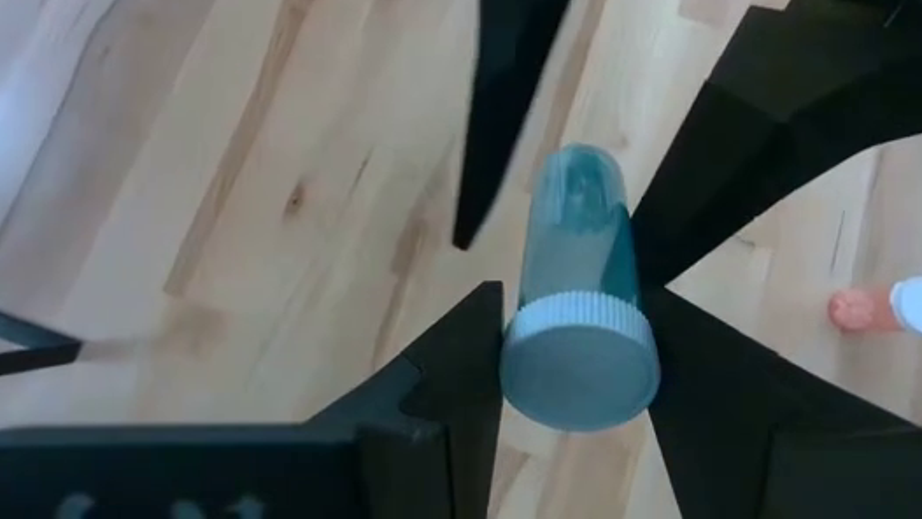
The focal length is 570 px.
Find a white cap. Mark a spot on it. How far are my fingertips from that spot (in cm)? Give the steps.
Where the fingertips would meet: pixel (573, 307), depth ≈ 11.0 cm
White cap: pixel (581, 360), depth ≈ 8.5 cm
Forward = object depth - fingertip depth = 8.5 - 11.0 = -2.5 cm
Right of the fingertips ≈ -0.1 cm
Down from the fingertips ≈ 0.4 cm
Straight-line distance = √(forward² + right² + down²) = √((-2.5)² + (-0.1)² + 0.4²) = 2.5 cm
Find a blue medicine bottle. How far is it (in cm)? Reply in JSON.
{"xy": [581, 246], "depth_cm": 10.3}
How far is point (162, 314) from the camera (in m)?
0.293
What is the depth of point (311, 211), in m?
0.307
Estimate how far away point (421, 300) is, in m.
0.301
